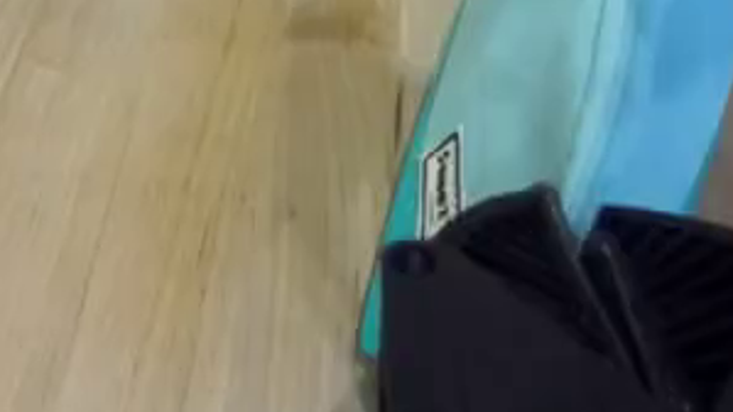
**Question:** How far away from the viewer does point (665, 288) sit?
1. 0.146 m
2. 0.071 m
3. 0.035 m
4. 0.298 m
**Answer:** 1

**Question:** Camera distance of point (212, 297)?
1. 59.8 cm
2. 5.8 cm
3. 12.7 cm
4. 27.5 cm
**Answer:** 4

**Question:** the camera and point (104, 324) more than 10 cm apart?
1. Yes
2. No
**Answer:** 1

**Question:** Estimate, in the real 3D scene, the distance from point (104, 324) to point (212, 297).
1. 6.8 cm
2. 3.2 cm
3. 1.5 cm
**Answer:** 2

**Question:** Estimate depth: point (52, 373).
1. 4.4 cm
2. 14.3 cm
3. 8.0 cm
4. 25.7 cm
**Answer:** 4

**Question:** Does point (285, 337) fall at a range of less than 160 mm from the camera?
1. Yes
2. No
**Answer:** 2

